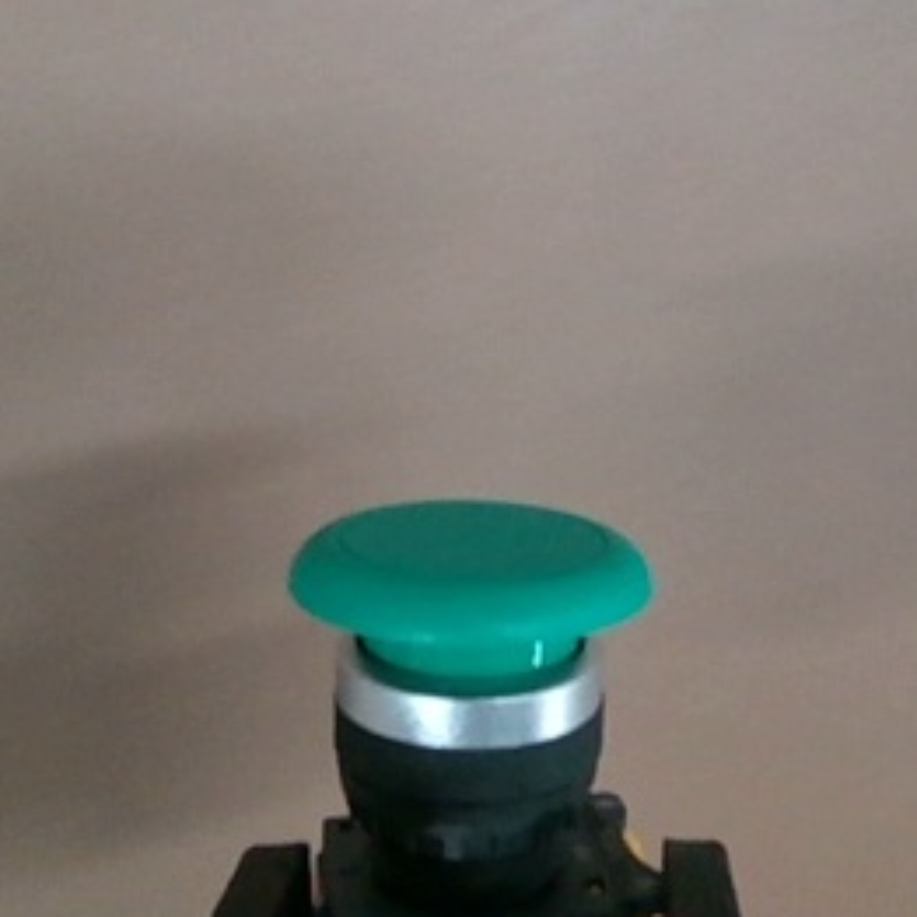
Question: 60 millimeters: is the green cap wider than that? Format: JSON
Answer: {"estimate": false}

Question: Distance of the green cap from the lens (mm)? Format: JSON
Answer: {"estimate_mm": 135}

